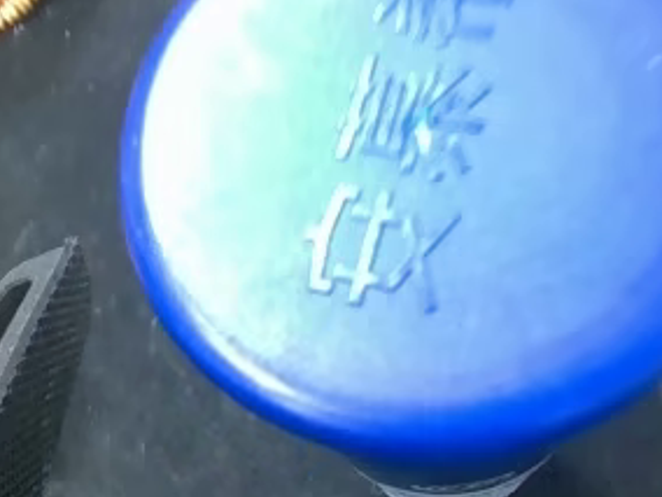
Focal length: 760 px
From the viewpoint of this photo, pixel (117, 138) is 266 millimetres away.
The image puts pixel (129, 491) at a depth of 223 millimetres.
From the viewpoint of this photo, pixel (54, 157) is 268 millimetres away.
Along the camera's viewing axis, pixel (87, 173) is 264 millimetres out.
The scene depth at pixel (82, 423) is 232 millimetres.
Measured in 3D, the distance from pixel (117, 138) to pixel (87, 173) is 16 millimetres.
